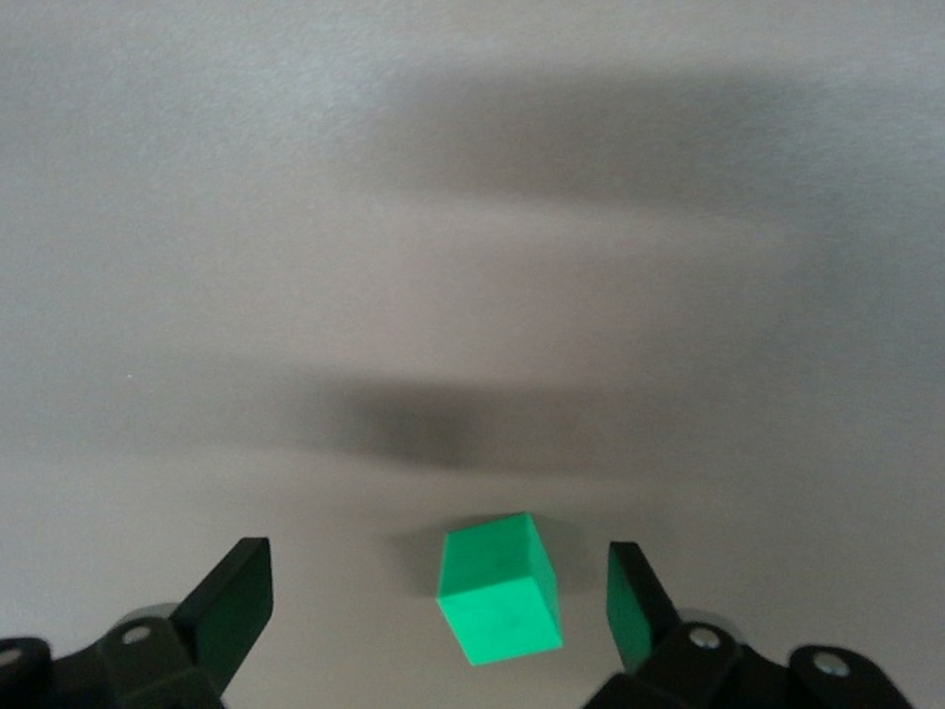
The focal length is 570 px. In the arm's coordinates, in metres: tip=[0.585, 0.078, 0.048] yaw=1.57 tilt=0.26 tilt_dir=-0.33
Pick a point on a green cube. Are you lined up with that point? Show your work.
Green cube: at (496, 597)
Where the gripper would land: (459, 486)
Error right in the image ≈ 0.015 m
Error up in the image ≈ -0.023 m
Image right, in the arm's axes = (cos(yaw), sin(yaw)) = (cos(1.57), sin(1.57)) = (0.001, 1.000)
Image up, in the arm's axes = (-sin(yaw), cos(yaw)) = (-1.000, 0.001)
Move = error right · image right + error up · image up = 0.015 · (0.001, 1.000) + (-0.023) · (-1.000, 0.001) = (0.023, 0.015) m
Target = tip + move = (0.585, 0.078) + (0.023, 0.015) = (0.608, 0.093) m
Length of the move = √(0.023² + 0.015²) = 0.027 m
Lined up (within 0.02 m)? 0.027 ≥ 0.02, so no
